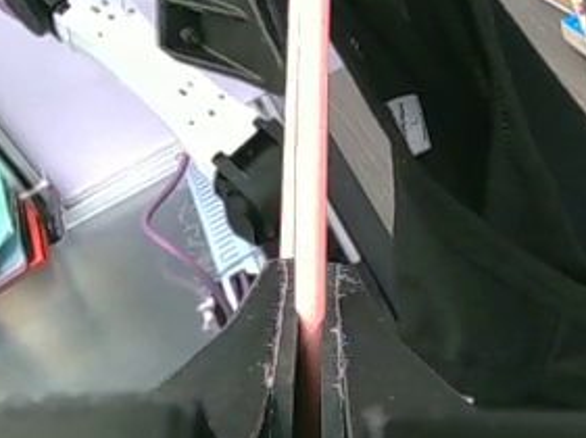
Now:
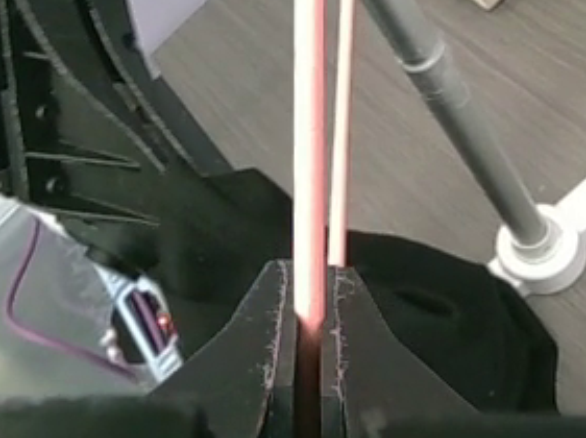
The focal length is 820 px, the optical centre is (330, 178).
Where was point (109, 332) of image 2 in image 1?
[209, 300]
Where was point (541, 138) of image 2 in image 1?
out of view
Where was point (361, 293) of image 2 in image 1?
on the gripper
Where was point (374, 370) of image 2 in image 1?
on the gripper
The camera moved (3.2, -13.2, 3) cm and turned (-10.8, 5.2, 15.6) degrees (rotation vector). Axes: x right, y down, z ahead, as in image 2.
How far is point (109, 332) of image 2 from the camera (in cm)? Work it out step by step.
Match in image 1: (209, 300)
Lens distortion: small
With the camera's turn undone = (209, 300) rotated by (10.8, -5.2, -15.6) degrees = (151, 185)
Disparity in y = 185 - 332 = -147 px
Pixels from centre = 185 - 178 = 7 px
Depth = (focal length * move down - pixels from centre * move ahead) / disparity = (820 * (-13.2) - 7 * 3) / (-147) = (-10824 - 21) / (-147) = -10845 / (-147) = 73.8 cm
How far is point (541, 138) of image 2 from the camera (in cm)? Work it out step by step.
Match in image 1: out of view, so can't triangulate
Depth by eye ≈ 62.7 cm
